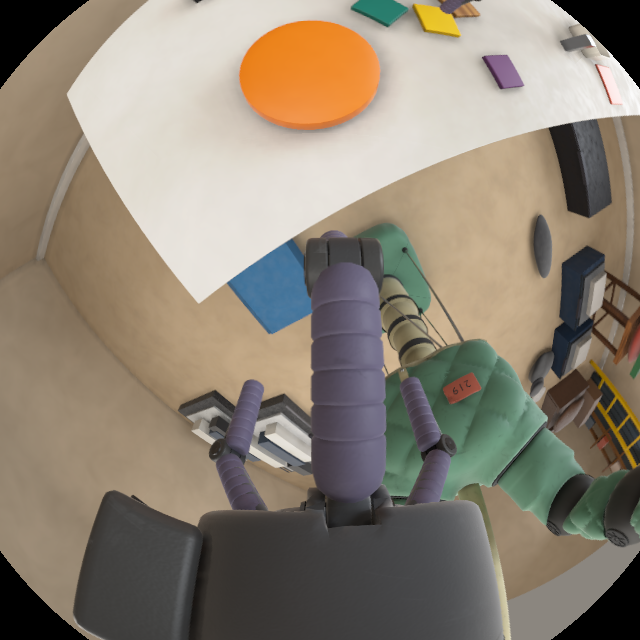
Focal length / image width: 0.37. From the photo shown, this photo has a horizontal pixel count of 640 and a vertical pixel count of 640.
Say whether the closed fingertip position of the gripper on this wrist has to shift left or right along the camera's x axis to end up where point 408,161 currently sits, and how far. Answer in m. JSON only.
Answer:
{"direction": "right", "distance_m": 0.098}

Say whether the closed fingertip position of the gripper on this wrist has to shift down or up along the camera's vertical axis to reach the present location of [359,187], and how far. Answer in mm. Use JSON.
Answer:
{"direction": "up", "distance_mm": 172}

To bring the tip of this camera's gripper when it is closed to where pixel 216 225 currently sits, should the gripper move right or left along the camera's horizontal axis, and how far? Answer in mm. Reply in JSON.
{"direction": "left", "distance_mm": 141}

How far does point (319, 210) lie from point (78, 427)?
7.611 feet

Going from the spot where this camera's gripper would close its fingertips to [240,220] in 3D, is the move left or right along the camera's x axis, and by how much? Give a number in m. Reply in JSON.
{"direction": "left", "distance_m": 0.107}

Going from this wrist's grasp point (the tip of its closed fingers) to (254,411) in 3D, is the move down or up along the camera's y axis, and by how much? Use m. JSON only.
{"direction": "down", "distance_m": 0.035}

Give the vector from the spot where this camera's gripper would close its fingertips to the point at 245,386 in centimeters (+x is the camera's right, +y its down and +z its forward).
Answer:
(-5.3, 2.4, 0.7)

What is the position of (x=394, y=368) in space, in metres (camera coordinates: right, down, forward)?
(0.546, 0.356, 1.662)

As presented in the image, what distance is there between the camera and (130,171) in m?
0.216

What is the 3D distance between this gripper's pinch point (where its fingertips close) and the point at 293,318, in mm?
1121

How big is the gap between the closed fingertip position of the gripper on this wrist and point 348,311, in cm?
9.1

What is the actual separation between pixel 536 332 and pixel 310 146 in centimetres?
233.2

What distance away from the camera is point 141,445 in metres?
1.532

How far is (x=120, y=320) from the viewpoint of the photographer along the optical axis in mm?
1469

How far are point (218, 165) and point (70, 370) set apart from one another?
2.297 m

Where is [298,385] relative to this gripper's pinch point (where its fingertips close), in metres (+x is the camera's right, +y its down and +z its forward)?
(-0.171, 0.483, 1.632)

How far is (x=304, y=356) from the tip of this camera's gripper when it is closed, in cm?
149.6

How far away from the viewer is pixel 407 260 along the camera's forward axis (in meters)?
1.031

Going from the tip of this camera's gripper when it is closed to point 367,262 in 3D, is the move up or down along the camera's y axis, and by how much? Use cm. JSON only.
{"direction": "up", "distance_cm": 2.8}

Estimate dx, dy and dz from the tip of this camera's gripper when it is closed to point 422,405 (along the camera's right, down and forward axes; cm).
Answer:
(5.1, 3.2, -1.0)
